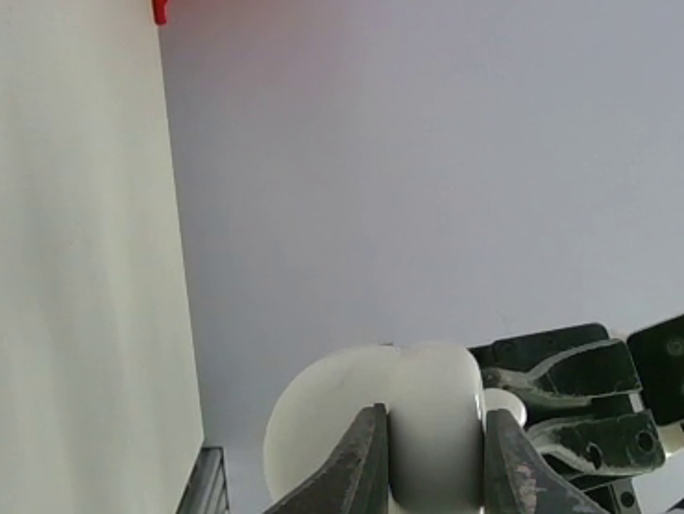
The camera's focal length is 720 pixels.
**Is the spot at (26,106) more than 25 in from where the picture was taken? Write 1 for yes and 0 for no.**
0

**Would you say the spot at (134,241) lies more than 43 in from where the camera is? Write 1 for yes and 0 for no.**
0

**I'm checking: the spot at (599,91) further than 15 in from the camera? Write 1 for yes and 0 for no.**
1

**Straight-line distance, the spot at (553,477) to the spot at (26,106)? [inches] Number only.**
13.7

